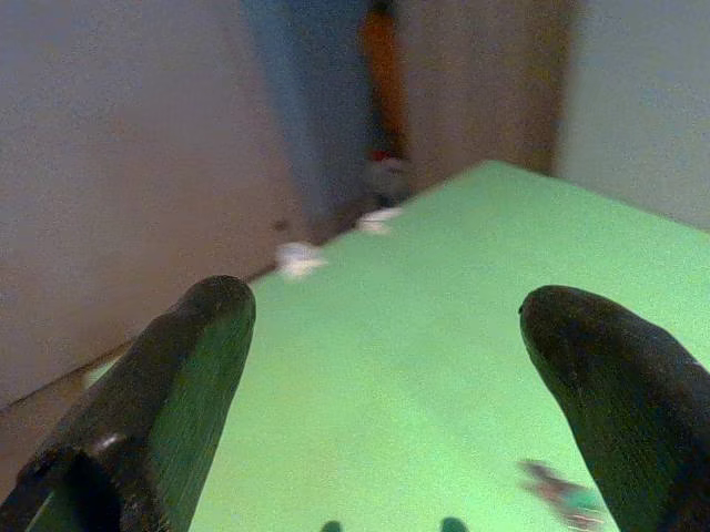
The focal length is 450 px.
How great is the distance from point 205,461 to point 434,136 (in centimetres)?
93.8

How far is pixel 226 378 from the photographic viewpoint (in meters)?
0.086

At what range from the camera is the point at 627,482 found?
0.070 meters

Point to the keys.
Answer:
(560, 492)

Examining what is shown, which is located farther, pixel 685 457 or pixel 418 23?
pixel 418 23

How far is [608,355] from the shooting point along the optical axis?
0.073 meters

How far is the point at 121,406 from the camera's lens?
5.9cm

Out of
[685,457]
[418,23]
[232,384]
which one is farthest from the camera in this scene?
[418,23]

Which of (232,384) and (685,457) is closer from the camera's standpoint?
(685,457)

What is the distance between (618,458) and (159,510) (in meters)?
0.070

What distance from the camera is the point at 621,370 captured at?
0.230ft

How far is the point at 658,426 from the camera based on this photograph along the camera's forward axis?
0.063 meters

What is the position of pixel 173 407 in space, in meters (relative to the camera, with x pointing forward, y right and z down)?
(0.063, -0.026, 0.019)

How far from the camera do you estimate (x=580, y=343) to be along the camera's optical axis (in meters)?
0.081

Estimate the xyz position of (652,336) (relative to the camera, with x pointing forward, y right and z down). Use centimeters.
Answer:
(7.2, 4.8, 1.1)

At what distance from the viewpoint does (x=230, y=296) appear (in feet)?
0.297

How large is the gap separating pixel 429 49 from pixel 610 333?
0.927 metres

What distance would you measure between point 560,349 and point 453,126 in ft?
2.909
